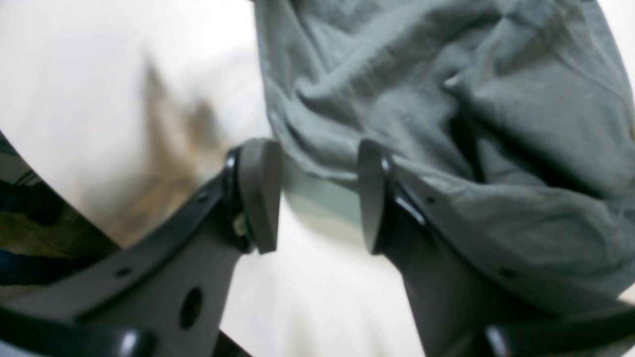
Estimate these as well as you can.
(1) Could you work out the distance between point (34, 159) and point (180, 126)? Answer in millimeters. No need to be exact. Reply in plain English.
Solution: A string stretched from point (34, 159) to point (180, 126) would measure 121 mm.
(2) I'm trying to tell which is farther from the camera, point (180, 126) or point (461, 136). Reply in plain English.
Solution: Checking point (180, 126) against point (461, 136), the farther from the camera turns out to be point (180, 126).
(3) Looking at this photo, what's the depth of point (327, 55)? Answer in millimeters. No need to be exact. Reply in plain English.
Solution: The camera depth at point (327, 55) is 192 mm.
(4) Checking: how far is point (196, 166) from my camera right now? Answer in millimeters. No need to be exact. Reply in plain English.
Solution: The camera is separated from point (196, 166) by 201 mm.
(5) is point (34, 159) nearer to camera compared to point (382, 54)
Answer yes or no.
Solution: no
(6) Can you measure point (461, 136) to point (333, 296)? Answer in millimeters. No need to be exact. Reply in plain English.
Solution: The direct distance between point (461, 136) and point (333, 296) works out to 136 mm.
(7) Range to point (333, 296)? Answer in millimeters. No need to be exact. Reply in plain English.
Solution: Point (333, 296) appears at a camera distance of 184 mm.
